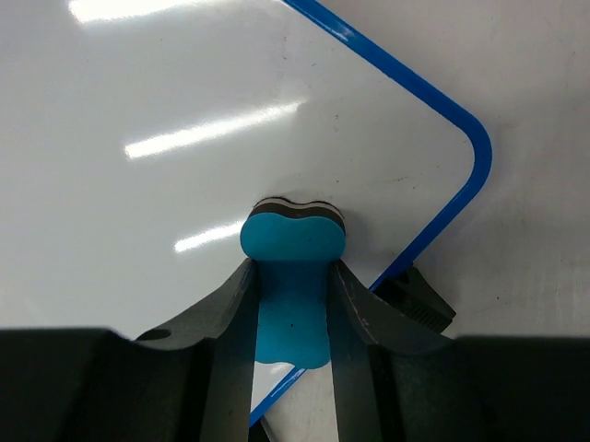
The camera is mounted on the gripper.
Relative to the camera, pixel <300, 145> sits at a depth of 142 millimeters.
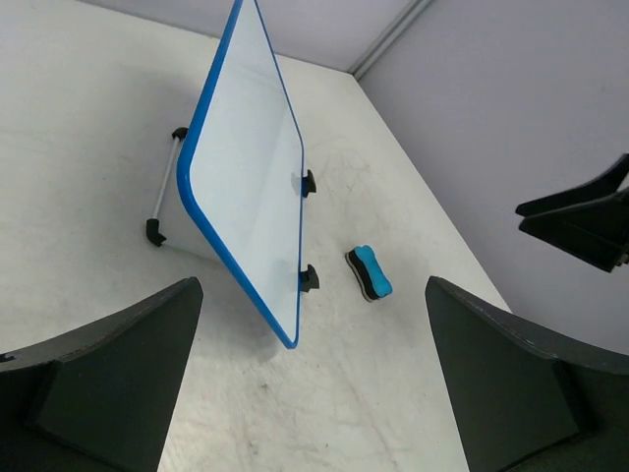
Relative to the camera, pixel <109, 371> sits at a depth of 85 millimeters.
